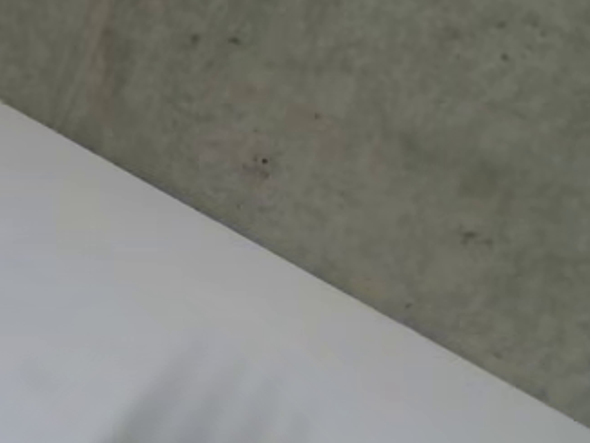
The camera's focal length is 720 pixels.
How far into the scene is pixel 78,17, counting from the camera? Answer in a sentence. Pixel 78,17 lies at roughly 26.9 in from the camera.
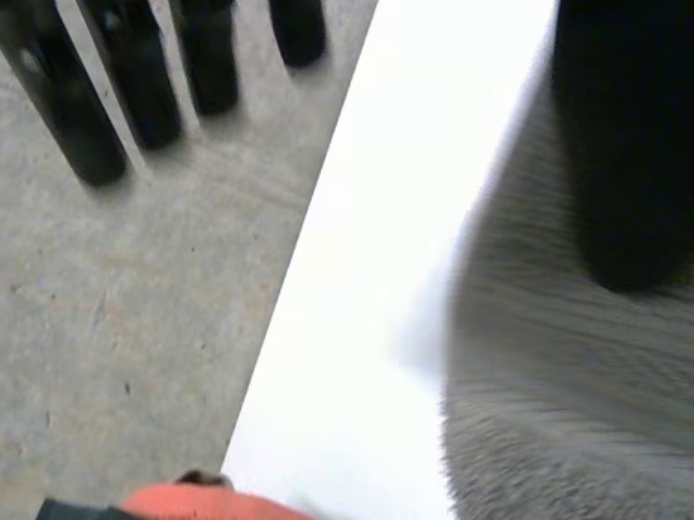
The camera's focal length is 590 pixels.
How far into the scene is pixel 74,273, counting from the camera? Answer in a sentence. Pixel 74,273 lies at roughly 18.5 in from the camera.
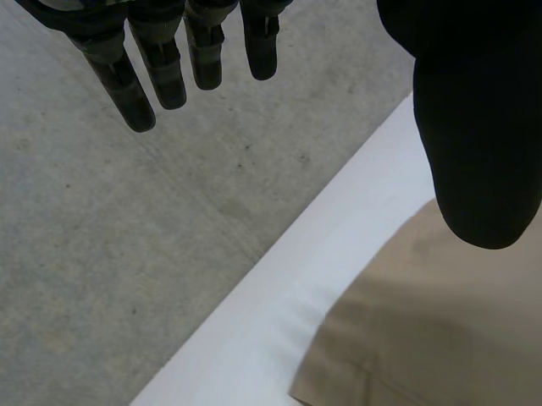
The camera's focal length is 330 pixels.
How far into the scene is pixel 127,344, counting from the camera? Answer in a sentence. Pixel 127,344 lies at roughly 21.2 in from the camera.
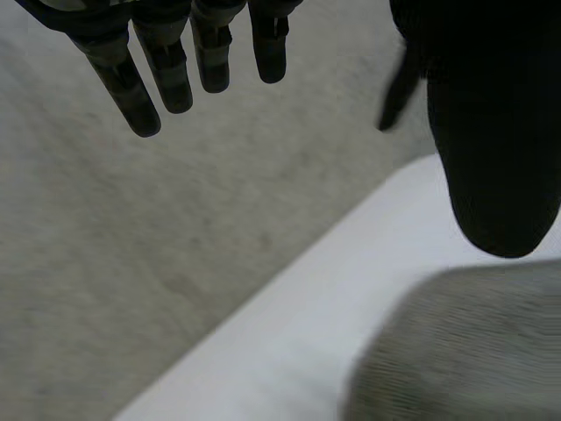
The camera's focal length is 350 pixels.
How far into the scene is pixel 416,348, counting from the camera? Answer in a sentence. Pixel 416,348 lies at roughly 11.3 in from the camera.
